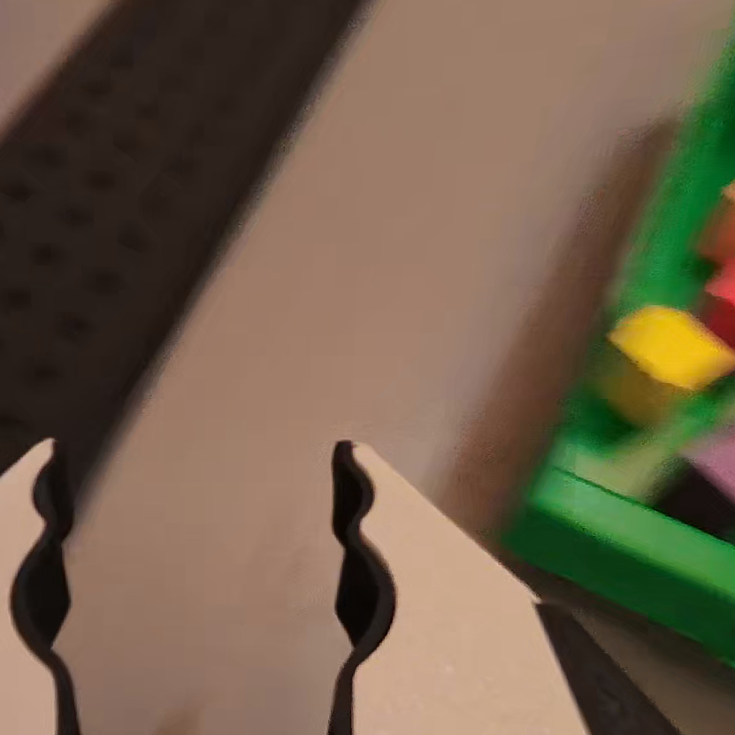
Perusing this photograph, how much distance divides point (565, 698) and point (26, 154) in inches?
10.79

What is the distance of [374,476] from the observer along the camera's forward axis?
12.1cm

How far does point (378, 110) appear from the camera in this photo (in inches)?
14.44

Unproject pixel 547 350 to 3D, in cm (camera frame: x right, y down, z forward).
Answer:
(6.2, -0.2, 29.3)

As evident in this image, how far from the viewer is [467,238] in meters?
0.32

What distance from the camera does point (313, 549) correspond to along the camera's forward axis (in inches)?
8.78

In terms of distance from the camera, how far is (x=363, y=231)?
0.32 m

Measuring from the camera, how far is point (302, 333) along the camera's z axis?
0.912 feet

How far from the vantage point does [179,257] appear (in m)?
0.27

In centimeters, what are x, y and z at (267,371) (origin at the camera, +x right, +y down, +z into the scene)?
(-3.8, 0.2, 26.4)

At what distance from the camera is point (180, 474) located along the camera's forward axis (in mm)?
231

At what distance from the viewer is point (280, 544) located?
0.22m

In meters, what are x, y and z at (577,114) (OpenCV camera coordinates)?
(0.087, -0.108, 0.385)
